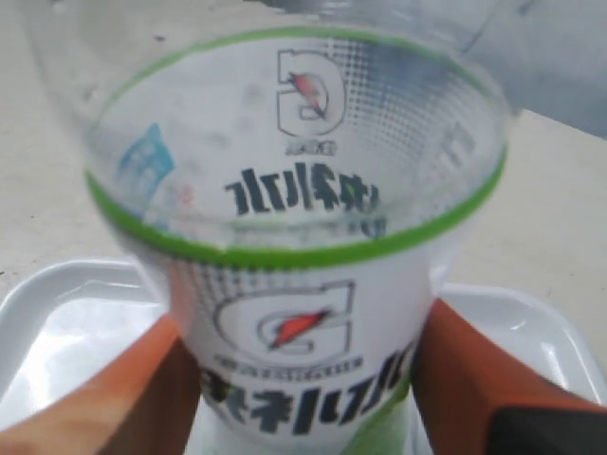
(1) What distance separates the tray @ (57, 313) from the camera? Use inches.
Solution: 8.7 inches
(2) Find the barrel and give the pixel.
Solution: The camera can't see the barrel from here.
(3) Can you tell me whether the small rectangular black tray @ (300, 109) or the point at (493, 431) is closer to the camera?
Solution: I can't tell, because I don't see any small rectangular black tray.
